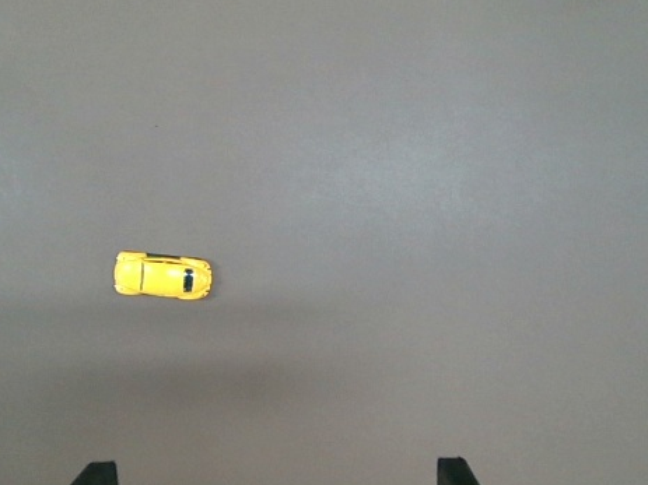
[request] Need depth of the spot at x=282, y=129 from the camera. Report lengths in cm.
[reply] 60.2 cm
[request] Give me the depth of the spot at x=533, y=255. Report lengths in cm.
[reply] 60.9 cm
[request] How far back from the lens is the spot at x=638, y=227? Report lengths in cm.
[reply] 61.0 cm
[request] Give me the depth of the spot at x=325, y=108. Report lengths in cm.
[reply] 60.2 cm
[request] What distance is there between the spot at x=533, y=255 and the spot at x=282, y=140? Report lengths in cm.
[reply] 30.9 cm
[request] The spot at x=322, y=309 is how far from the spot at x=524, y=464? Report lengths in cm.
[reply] 29.6 cm
